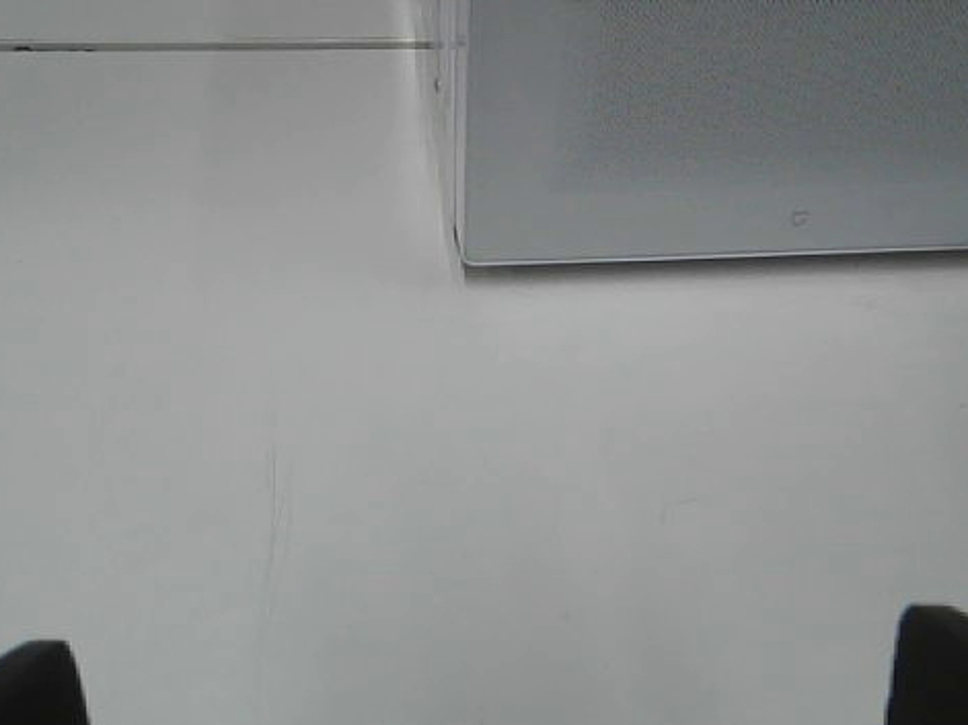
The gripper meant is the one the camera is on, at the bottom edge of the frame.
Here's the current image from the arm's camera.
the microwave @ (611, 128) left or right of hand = Right.
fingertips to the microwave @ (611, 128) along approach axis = 15.3 inches.
